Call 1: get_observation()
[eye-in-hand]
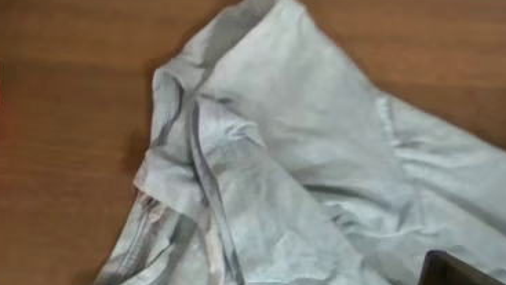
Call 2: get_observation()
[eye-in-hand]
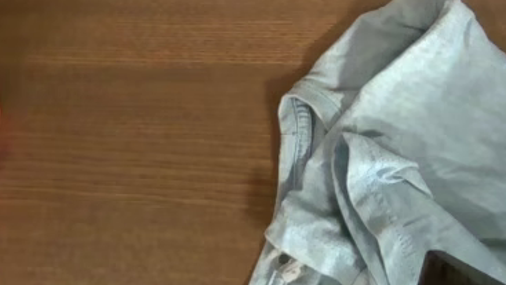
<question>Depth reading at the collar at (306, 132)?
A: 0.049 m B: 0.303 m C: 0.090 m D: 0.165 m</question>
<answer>B: 0.303 m</answer>
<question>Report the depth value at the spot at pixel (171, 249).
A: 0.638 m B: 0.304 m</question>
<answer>B: 0.304 m</answer>
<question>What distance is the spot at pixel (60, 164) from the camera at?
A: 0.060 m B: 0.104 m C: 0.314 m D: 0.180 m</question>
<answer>C: 0.314 m</answer>
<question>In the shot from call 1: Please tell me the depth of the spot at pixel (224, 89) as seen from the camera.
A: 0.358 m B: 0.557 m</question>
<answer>A: 0.358 m</answer>
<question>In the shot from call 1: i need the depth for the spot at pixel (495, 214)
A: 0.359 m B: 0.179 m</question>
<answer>A: 0.359 m</answer>
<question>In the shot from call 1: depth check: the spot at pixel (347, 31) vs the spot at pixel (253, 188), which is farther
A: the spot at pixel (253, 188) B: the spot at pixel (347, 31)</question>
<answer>B: the spot at pixel (347, 31)</answer>
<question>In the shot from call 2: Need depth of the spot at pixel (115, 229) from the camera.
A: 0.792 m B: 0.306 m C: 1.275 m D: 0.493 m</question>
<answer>B: 0.306 m</answer>
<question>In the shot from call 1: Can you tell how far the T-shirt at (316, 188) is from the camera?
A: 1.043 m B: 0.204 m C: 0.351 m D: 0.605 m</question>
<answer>C: 0.351 m</answer>
